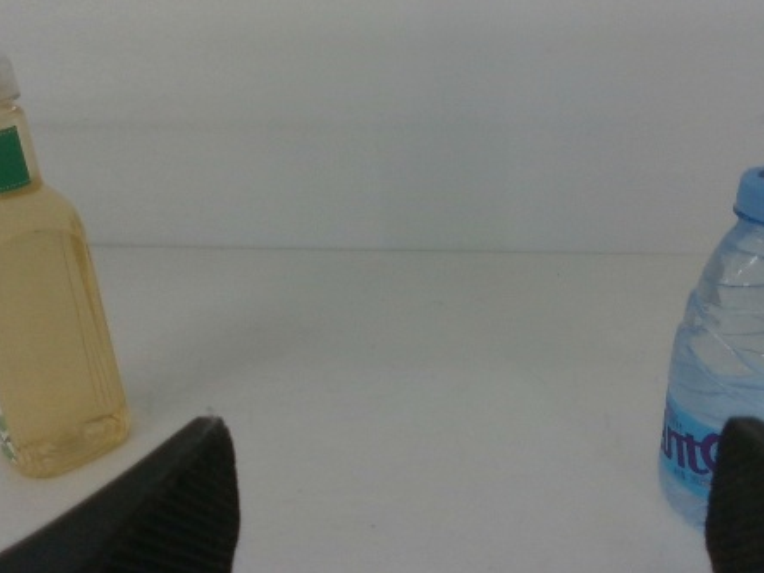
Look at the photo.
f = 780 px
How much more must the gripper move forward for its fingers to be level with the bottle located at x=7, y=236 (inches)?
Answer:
8.8 inches.
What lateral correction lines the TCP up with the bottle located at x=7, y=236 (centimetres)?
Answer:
Left by 19.3 centimetres.
